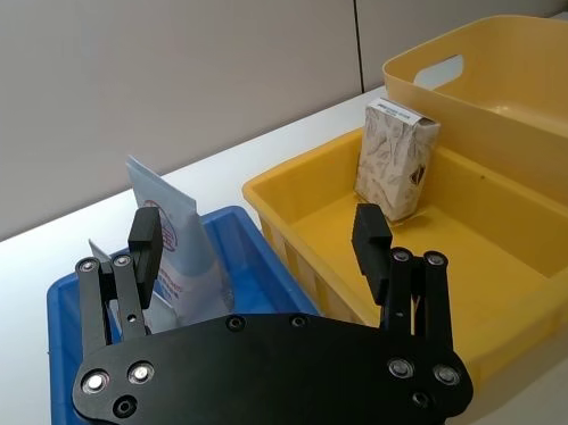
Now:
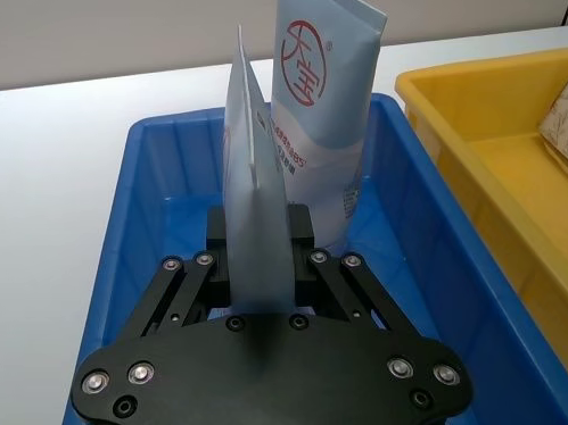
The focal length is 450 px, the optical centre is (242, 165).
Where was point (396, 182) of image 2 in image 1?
[260, 270]
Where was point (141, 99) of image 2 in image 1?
[45, 254]
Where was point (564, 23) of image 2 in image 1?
[363, 90]
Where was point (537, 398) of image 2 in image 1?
hidden
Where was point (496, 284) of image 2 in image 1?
hidden
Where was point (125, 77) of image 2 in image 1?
[25, 237]
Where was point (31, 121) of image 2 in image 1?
out of view
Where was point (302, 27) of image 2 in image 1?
[153, 204]
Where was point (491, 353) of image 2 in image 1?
hidden
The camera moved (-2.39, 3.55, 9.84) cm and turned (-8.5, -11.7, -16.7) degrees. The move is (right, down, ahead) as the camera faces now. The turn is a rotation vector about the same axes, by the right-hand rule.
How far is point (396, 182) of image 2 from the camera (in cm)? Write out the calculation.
Same point in image 1: (260, 270)
Lens distortion: small
Without the rotation = (260, 270) rotated by (8.5, 11.7, 16.7) degrees = (330, 218)
Shift in x = 330 − 396 = -66 px
Pixels from centre = 330 − 242 = 88 px
Depth = (focal length × move right − pixels from centre × move ahead) / shift = (450 × (-2.39) − 88 × 9.84) / (-66) = (-1075.5 − 865.92) / (-66) = -1941.42 / (-66) = 29.4 cm
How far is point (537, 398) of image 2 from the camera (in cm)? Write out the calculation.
Same point in image 1: hidden, so can't triangulate
Estimated depth ≈ 16.6 cm
